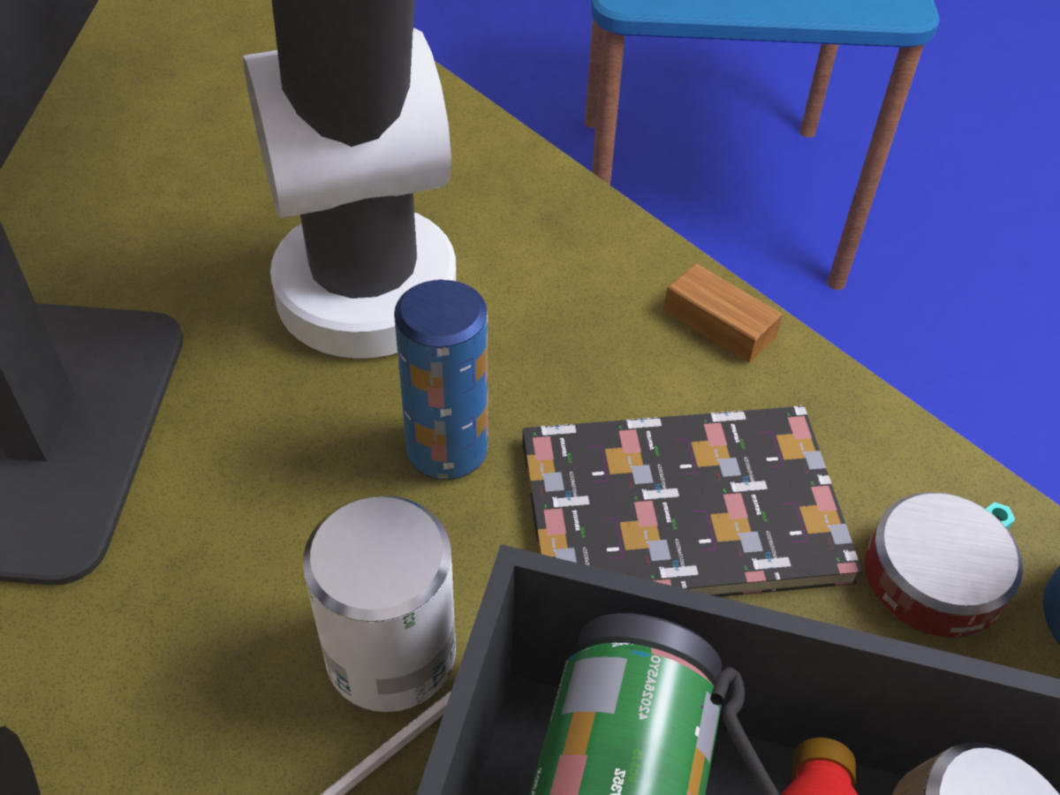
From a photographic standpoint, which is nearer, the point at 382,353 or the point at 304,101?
the point at 304,101

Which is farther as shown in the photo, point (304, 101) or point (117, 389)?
point (117, 389)

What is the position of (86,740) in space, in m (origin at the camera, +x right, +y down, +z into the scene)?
(-0.240, 0.186, 0.626)

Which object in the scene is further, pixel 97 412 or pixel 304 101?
pixel 97 412

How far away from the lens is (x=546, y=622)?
598 millimetres

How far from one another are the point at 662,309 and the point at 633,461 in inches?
6.04

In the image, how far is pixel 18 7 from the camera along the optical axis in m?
0.707

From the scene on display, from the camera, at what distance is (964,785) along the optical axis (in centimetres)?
49.4

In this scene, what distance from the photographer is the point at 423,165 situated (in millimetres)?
712

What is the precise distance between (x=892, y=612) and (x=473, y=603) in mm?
247

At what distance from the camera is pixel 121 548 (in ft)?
2.310

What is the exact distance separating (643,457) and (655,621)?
0.233m

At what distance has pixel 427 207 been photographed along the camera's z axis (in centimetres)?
91.2

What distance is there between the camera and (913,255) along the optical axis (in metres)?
1.848

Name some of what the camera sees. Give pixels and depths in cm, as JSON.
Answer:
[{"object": "book", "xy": [692, 501], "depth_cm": 72.0}]

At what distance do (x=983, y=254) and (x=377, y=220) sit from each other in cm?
138.4

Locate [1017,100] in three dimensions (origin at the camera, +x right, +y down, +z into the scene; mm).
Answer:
(894, -545, 2125)

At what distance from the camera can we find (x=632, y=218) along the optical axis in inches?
35.81
